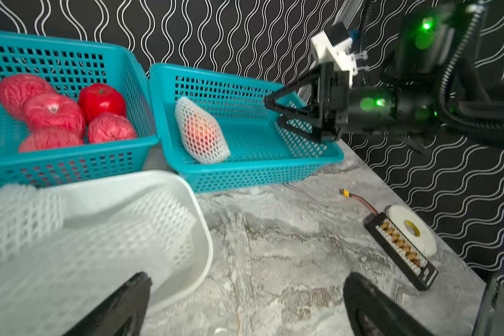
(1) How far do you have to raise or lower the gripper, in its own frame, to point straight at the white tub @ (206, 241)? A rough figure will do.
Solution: 10 centimetres down
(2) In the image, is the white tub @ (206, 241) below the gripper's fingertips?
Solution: no
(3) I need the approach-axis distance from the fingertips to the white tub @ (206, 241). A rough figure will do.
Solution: 13 centimetres
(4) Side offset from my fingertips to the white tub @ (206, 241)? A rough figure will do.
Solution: 5 centimetres to the left
